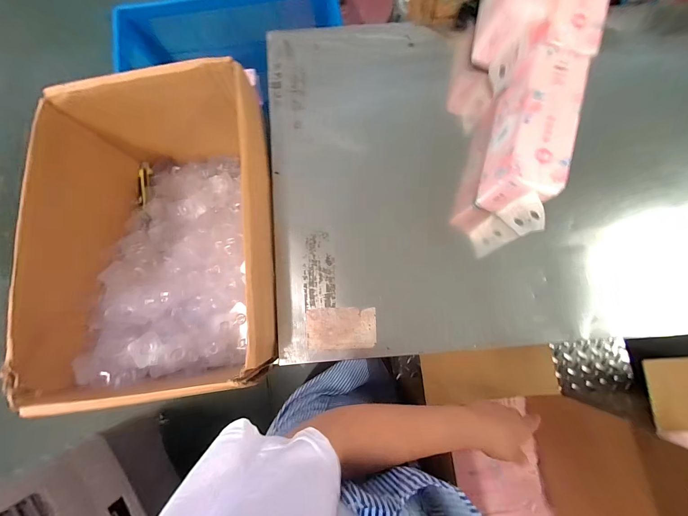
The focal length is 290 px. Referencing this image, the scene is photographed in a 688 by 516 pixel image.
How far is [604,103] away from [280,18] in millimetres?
1350

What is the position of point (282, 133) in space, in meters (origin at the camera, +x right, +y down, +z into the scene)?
(-0.127, -0.258, 0.603)

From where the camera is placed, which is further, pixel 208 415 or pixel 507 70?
pixel 208 415

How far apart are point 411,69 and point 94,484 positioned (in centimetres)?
139.0

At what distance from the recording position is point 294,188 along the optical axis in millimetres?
584

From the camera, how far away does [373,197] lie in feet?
2.61

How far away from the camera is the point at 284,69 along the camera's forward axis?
0.64 m

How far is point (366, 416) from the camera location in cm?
31.8

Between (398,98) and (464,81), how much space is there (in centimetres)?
14.9

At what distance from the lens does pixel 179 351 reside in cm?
55.2

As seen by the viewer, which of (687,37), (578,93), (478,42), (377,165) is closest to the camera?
(578,93)

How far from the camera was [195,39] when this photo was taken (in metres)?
1.15

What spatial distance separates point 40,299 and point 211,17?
45.85 inches

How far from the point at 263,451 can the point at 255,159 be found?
1.478 feet

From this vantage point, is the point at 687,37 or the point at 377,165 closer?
the point at 377,165

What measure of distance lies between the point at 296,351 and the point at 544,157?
52.2cm

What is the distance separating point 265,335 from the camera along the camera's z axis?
0.49 meters

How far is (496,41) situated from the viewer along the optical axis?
56.1 cm

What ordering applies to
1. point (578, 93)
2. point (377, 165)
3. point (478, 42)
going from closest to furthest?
point (578, 93) < point (478, 42) < point (377, 165)

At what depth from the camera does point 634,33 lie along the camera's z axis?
1.11 meters

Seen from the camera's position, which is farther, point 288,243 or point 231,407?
point 231,407

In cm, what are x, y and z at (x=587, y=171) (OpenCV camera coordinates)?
(105.9, -37.6, 126.3)

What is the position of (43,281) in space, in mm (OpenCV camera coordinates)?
(-535, 41, 518)
